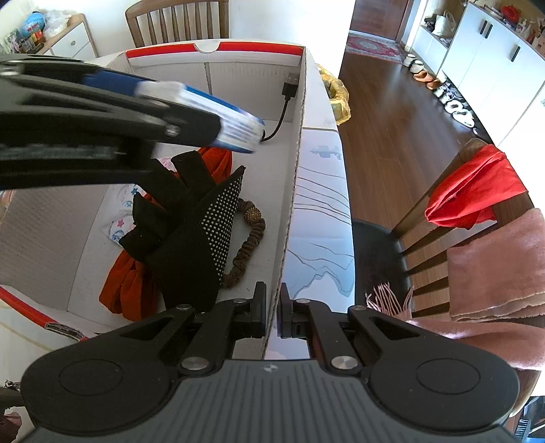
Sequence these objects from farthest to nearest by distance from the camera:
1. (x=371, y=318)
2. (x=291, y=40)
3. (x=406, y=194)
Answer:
(x=406, y=194) > (x=291, y=40) > (x=371, y=318)

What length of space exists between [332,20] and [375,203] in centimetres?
89.2

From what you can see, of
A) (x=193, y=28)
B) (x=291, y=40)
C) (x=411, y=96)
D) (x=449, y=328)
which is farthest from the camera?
(x=411, y=96)

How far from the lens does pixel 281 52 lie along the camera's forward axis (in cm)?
21.3

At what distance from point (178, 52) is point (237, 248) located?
21.9cm

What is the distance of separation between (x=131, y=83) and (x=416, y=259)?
100.0cm

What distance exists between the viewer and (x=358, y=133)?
1.315 m

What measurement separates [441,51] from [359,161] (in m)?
1.700

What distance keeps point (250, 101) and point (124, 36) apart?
121.7 centimetres

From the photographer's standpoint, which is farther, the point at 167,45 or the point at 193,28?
the point at 193,28

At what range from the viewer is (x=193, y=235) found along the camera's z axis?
0.175 metres

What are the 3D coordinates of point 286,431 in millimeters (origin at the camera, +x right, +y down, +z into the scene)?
(3, 37, 35)

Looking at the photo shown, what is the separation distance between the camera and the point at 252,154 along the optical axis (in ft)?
0.906

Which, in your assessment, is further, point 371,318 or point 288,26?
point 288,26

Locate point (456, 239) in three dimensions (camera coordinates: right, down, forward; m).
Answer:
(0.860, 0.051, 0.949)

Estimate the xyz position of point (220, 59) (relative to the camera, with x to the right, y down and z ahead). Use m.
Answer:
(-0.052, -0.179, 0.226)

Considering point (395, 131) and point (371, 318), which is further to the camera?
point (395, 131)

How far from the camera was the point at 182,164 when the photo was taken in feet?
0.649

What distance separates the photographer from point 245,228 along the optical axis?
0.239 metres

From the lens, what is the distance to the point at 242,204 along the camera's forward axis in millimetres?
241

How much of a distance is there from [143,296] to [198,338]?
139 mm

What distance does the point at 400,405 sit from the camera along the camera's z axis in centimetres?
3.8

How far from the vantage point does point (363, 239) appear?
60.9 centimetres
